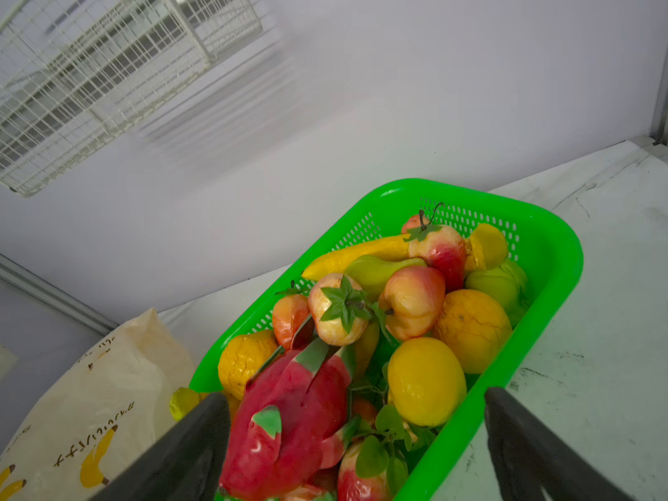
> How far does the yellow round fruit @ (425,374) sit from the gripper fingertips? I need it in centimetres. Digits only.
12.3
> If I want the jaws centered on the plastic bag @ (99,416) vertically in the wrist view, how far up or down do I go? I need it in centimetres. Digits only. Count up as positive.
-22.3
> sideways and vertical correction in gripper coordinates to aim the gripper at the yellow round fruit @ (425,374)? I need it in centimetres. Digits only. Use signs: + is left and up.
-5.4, -8.0
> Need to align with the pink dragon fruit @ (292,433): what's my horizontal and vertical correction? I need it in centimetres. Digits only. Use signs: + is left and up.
+4.2, -11.9
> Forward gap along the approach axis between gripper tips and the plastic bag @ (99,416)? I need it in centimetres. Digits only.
14.3
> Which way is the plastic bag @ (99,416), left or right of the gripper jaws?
left
